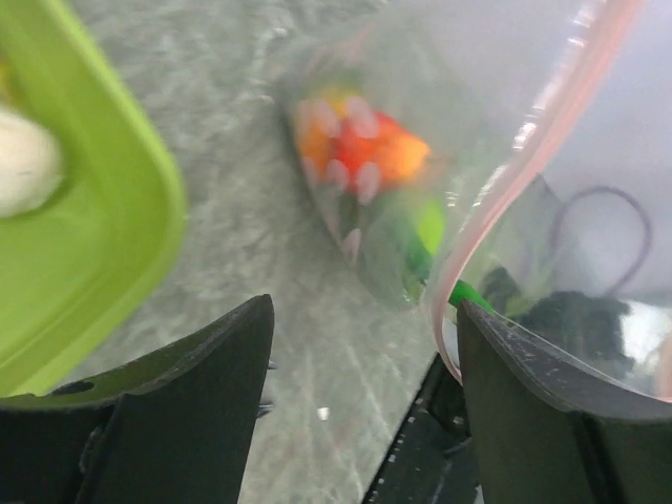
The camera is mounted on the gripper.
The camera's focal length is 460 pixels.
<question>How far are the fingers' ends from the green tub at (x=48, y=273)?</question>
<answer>21.9 cm</answer>
